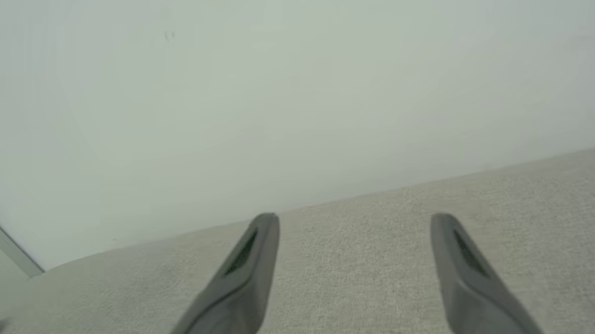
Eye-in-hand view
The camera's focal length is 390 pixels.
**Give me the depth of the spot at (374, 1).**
52.0 cm.

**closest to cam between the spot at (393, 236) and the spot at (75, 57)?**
The spot at (393, 236).

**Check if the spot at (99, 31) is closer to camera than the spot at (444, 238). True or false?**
False.

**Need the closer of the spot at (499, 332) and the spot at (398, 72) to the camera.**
The spot at (499, 332).

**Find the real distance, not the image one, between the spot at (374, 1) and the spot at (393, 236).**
33.1 cm.

